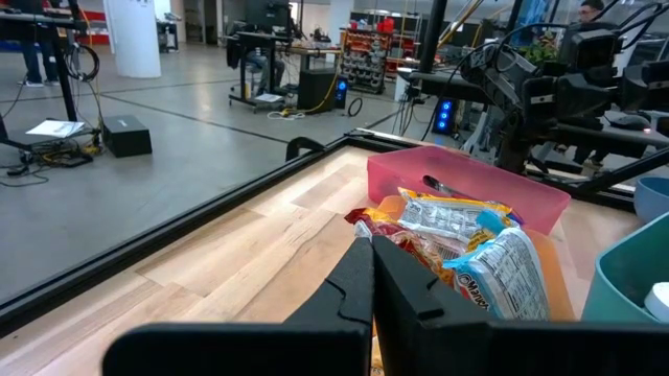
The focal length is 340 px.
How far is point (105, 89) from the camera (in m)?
4.170
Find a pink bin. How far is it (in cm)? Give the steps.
Location: (387, 170)
Endpoints: (366, 167), (567, 205)
Size in the image = sqrt((567 - 366)^2 + (205 - 167)^2) = 205 px
Physical size: about 29.5 cm
Depth = focal length * physical size / size in the image = 340 * 29.5 / 205 = 48.9 cm
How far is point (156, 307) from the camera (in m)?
0.313
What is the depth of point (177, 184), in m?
2.289
